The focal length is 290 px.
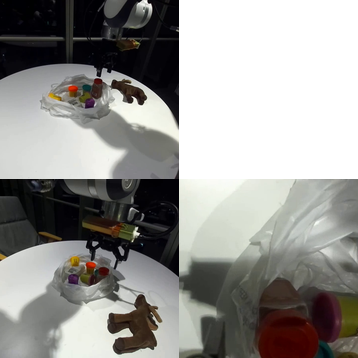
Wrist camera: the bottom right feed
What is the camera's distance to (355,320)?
11.00 inches

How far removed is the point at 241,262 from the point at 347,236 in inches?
3.94

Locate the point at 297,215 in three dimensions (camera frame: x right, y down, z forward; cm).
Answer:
(2.1, -3.8, 21.9)

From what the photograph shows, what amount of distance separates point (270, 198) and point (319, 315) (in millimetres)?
125

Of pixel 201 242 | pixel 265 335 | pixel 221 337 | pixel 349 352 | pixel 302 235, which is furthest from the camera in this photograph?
pixel 349 352

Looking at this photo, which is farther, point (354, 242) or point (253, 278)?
point (354, 242)

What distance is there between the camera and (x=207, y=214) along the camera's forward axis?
0.281 metres

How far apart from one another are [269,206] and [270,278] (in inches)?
3.53

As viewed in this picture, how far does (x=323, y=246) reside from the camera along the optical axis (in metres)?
0.270

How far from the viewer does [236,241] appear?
291 millimetres

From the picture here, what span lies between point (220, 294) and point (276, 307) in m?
0.099

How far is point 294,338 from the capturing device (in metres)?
0.203

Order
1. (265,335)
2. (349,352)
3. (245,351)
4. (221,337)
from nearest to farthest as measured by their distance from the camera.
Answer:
(221,337) < (265,335) < (245,351) < (349,352)

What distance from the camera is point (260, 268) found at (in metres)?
0.218

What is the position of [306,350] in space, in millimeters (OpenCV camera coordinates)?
(27, 58, 206)

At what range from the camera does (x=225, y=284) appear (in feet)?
0.962

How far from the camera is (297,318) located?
0.667 ft

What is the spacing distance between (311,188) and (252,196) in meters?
0.081

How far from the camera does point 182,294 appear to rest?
29.5 cm

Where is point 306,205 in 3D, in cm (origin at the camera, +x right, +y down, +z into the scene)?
(2.8, -4.6, 22.1)

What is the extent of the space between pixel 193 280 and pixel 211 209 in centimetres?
7.3

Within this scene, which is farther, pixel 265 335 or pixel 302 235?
pixel 302 235

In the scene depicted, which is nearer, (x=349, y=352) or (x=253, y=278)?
(x=253, y=278)
